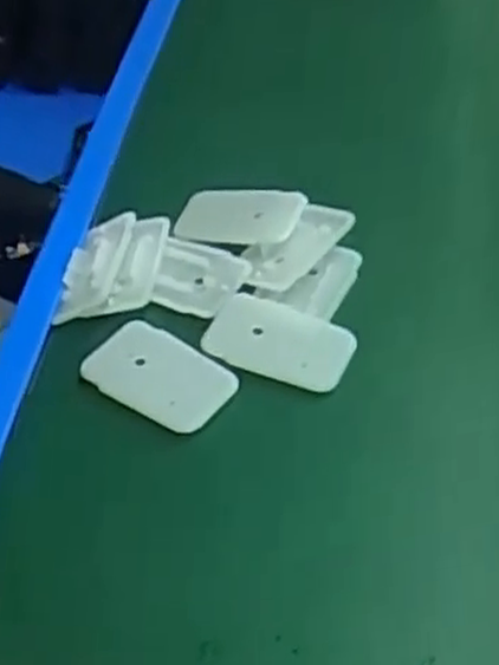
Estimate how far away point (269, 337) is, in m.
0.434
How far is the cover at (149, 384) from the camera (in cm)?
42.7
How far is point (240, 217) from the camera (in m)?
0.483
